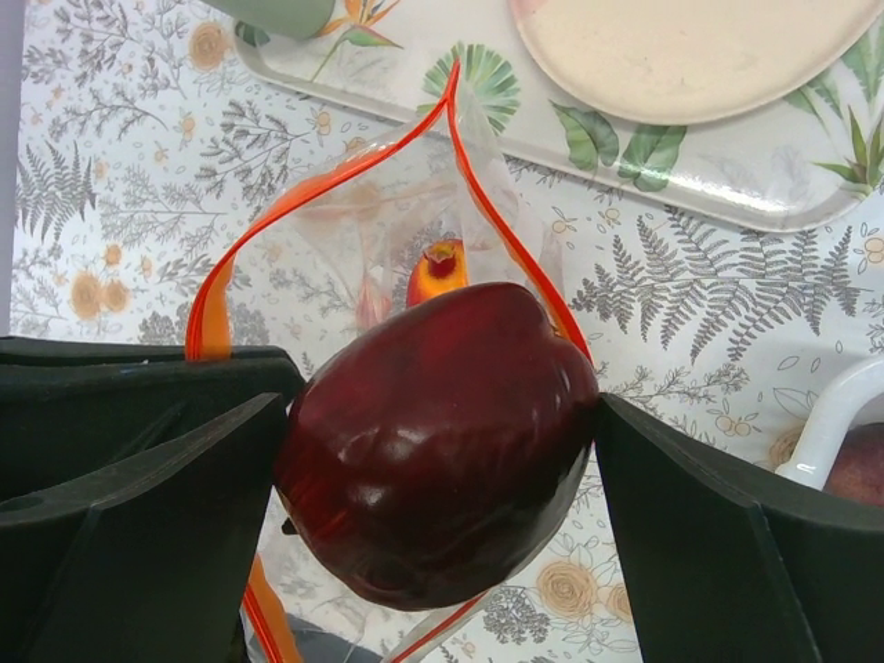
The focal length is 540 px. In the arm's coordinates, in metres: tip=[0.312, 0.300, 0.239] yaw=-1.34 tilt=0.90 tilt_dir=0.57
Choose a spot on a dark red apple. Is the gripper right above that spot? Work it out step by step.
Dark red apple: pixel (428, 482)
Spot straight below the gripper: (437, 407)
Offset right in the picture ≈ 0.013 m
Offset up in the picture ≈ -0.009 m
Picture right, in the arm's axes = (cos(yaw), sin(yaw)) = (cos(-1.34), sin(-1.34)) = (0.229, -0.973)
Picture up, in the arm's axes = (-sin(yaw), cos(yaw)) = (0.973, 0.229)
Move = offset right · picture right + offset up · picture up = 0.013 · (0.229, -0.973) + (-0.009) · (0.973, 0.229) = (-0.006, -0.015) m
Goal = tip + move = (0.312, 0.300) + (-0.006, -0.015) = (0.306, 0.285) m
Distance to move = √((-0.006)² + (-0.015)²) = 0.016 m
Lined up (within 0.02 m)? 0.016 < 0.02, so yes
